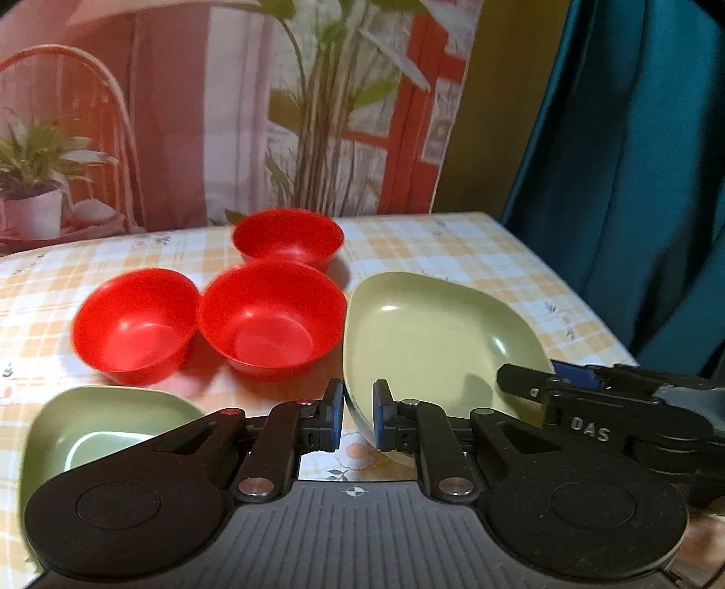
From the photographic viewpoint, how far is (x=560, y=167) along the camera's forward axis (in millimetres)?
482

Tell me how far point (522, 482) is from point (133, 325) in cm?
31.7

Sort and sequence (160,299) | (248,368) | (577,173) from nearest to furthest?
1. (248,368)
2. (160,299)
3. (577,173)

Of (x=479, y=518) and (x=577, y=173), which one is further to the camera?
(x=577, y=173)

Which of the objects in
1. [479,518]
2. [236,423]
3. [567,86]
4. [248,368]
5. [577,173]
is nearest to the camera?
[479,518]

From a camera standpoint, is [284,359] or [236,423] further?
[284,359]

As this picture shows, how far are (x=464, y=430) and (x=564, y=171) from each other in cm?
57.1

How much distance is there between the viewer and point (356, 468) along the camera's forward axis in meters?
0.22

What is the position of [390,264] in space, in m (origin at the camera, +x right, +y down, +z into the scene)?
(0.043, -0.052, 0.417)

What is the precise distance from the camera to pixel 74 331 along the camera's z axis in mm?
199

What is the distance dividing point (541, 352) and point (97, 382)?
0.35m

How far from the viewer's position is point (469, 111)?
1.669 ft

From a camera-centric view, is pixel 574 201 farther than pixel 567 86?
No

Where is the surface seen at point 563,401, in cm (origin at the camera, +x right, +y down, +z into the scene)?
(10.2, 4.7, 14.0)

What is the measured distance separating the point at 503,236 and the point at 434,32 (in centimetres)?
36.3

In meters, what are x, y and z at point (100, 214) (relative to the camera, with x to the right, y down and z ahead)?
(-0.426, -0.154, 0.429)

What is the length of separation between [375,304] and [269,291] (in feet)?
0.40

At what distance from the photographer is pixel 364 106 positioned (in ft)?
1.47

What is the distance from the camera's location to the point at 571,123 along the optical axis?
447 millimetres

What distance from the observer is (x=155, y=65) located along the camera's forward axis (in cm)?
31.2

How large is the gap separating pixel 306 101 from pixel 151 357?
397mm

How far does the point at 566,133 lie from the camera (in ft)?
1.53

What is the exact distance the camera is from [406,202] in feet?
1.90
